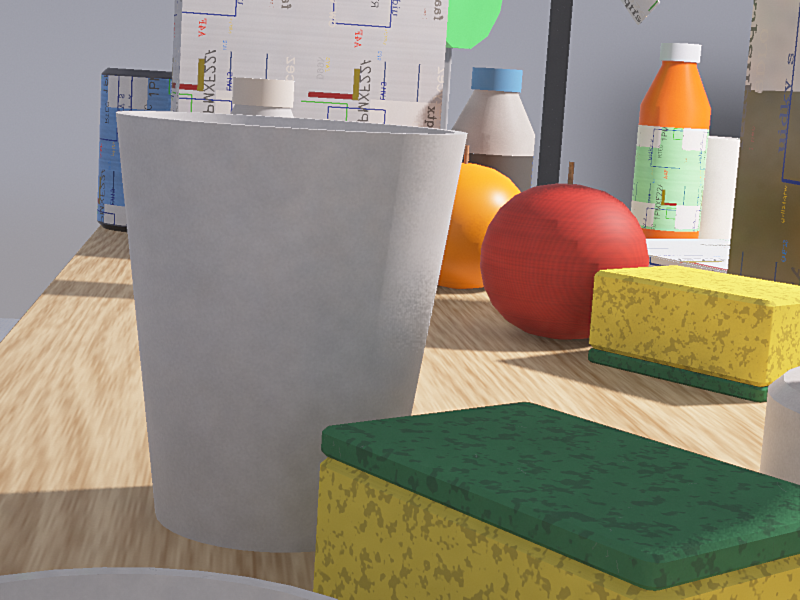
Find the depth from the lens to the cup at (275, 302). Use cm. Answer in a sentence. The range from the camera to the cup at (275, 302) is 31.3 cm.
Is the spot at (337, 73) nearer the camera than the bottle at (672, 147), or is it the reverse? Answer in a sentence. Comparing the spot at (337, 73) and the bottle at (672, 147), the smaller distance from the camera belongs to the spot at (337, 73).
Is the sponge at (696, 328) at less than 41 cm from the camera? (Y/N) N
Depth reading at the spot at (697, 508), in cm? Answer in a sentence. From the lens, the spot at (697, 508) is about 25.0 cm away.
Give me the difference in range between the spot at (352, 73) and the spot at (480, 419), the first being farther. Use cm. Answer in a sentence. From the viewpoint, the spot at (352, 73) is farther than the spot at (480, 419) by approximately 51.7 cm.
